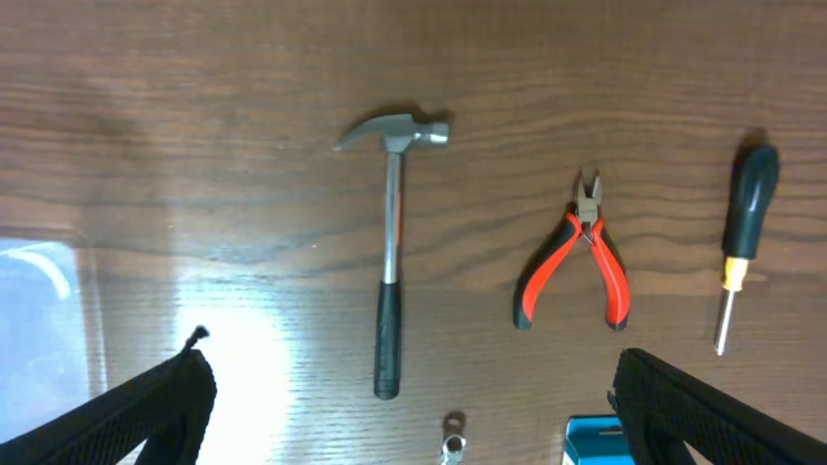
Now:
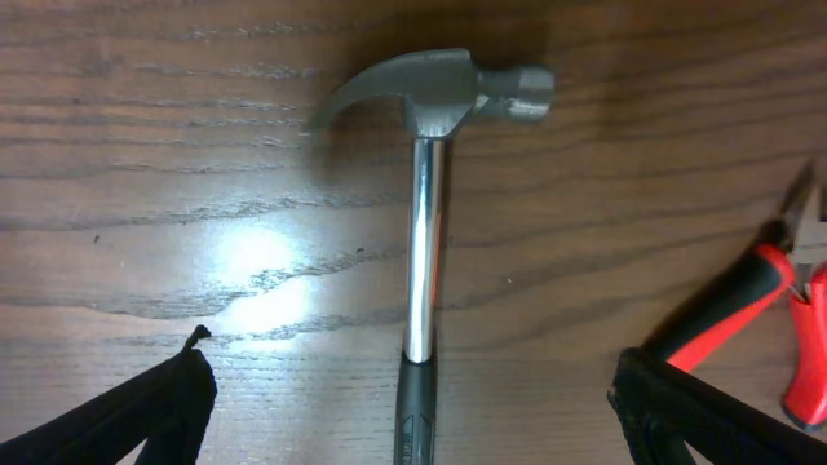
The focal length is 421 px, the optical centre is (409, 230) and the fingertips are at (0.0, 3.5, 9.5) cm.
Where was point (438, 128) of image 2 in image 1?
[398, 147]
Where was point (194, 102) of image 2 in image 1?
[278, 138]
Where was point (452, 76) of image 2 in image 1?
[404, 125]
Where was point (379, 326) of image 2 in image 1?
[365, 267]
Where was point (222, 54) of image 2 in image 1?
[294, 116]
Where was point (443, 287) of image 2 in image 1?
[403, 241]
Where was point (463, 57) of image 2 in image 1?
[408, 117]
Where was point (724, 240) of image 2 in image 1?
[549, 213]
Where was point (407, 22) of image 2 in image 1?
[383, 103]
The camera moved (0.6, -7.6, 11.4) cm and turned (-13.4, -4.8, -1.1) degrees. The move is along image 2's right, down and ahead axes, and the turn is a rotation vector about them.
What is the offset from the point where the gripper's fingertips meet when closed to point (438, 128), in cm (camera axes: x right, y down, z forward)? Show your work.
Same point in image 1: (398, 147)
Lens distortion: small
Without the rotation = (398, 147) rotated by (13.4, 4.8, 1.1) degrees = (437, 38)
Parallax in y = 38 - 128 = -90 px
Pixels from centre = 38 - 230 = -192 px
Depth = (focal length × move down - pixels from centre × move ahead) / parallax = (421 × (-7.6) - (-192) × 11.4) / (-90) = (-3199.6 - (-2188.8)) / (-90) = -1010.8 / (-90) = 11.2 cm
Right of the camera = (x - centre x) × depth / focal length = (438 - 409) × 11.2 / 421 = 0.8 cm
Down from the camera = (y - centre y) × depth / focal length = (128 - 230) × 11.2 / 421 = -2.7 cm
From the fingertips = (right, down, depth) - fingertips = (0.8, -2.7, 11.2) - (0.0, 3.5, 9.5) = (0.8, -6.2, 1.7) cm
Between the fingers? no
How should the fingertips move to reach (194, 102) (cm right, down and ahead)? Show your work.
Same point in image 1: (278, 138)
Lens distortion: small
Without the rotation = (278, 138) rotated by (13.4, 4.8, 1.1) degrees = (310, 28)
Parallax in x = 310 - 194 = 116 px
Pixels from centre = 310 - 409 = -99 px
Depth = (focal length × move right - pixels from centre × move ahead) / parallax = (421 × 0.6 - (-99) × 11.4) / 116 = (252.6 - (-1128.6)) / 116 = 1381.2 / 116 = 11.9 cm
Right of the camera = (x - centre x) × depth / focal length = (194 - 409) × 11.9 / 421 = -6.1 cm
Down from the camera = (y - centre y) × depth / focal length = (102 - 230) × 11.9 / 421 = -3.6 cm
From the fingertips = (right, down, depth) - fingertips = (-6.1, -3.6, 11.9) - (0.0, 3.5, 9.5) = (-6.1, -7.1, 2.4) cm
Between the fingers? no
